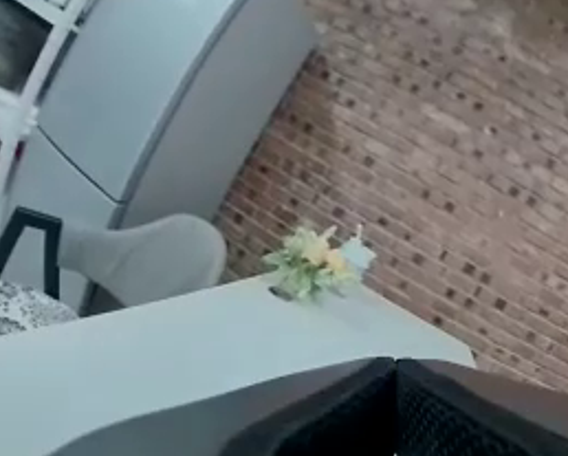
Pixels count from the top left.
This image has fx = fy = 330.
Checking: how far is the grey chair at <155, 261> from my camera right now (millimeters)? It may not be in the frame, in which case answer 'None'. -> 788 millimeters.
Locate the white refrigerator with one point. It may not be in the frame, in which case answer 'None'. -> <155, 80>
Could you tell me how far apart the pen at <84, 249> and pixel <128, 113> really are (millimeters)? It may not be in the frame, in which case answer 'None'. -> None
